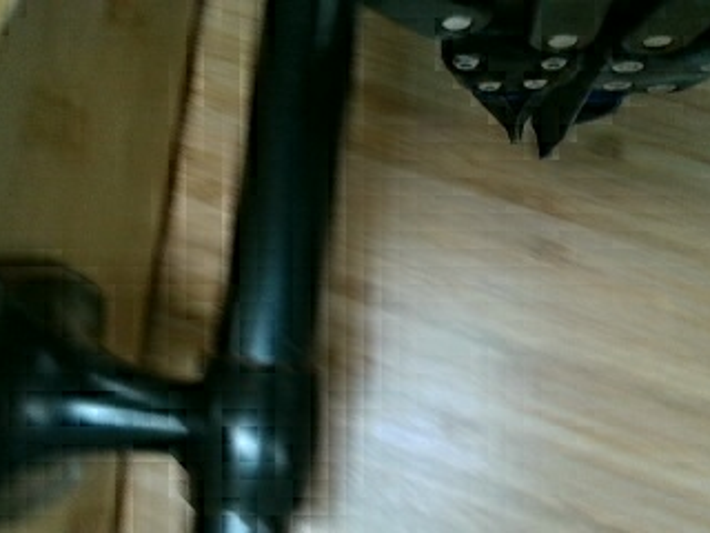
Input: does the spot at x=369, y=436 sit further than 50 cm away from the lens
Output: Nope
